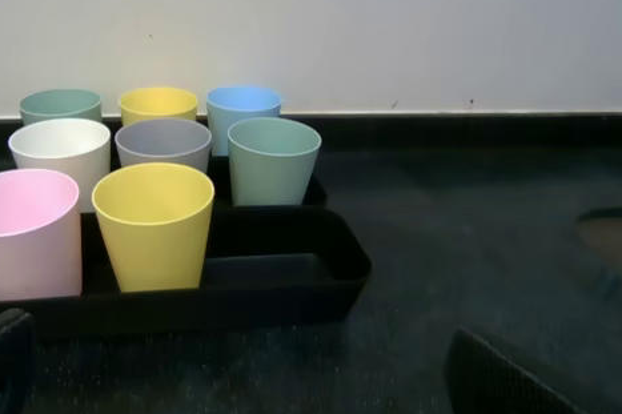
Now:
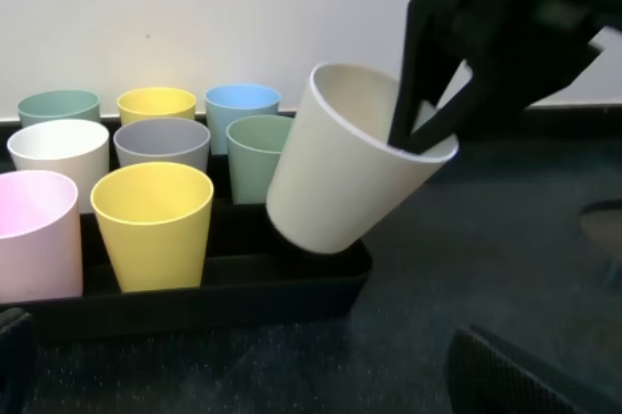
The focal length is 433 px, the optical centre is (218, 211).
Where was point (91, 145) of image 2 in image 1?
[92, 145]
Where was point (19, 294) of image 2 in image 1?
[18, 293]
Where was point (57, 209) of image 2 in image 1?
[58, 208]
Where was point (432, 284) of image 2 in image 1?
[429, 288]
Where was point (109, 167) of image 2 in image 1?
[110, 166]
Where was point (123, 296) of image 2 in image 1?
[121, 296]
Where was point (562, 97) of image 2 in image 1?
[560, 105]
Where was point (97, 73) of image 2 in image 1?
[99, 73]
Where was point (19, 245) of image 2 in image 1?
[20, 244]
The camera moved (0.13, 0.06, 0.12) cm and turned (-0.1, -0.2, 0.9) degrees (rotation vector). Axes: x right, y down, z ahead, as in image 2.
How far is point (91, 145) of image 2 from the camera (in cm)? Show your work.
In image 1: (92, 145)
Lens distortion: small
With the camera's turn undone = (92, 145) rotated by (0.1, 0.2, -0.9) degrees = (93, 146)
Parallax in x = 93 − 91 = 2 px, too small to triangulate
Depth by eye ≈ 35.4 cm
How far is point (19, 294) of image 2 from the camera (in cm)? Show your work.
In image 1: (18, 293)
Lens distortion: small
With the camera's turn undone = (18, 293) rotated by (0.1, 0.2, -0.9) degrees = (21, 295)
Parallax in x = 21 − 19 = 2 px, too small to triangulate
Depth by eye ≈ 25.5 cm
